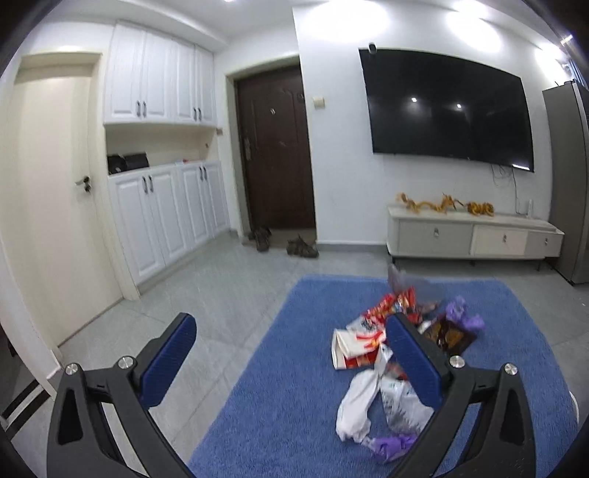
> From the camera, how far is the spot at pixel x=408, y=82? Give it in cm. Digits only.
116
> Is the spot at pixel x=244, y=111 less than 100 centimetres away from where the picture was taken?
no
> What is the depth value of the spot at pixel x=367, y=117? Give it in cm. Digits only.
145
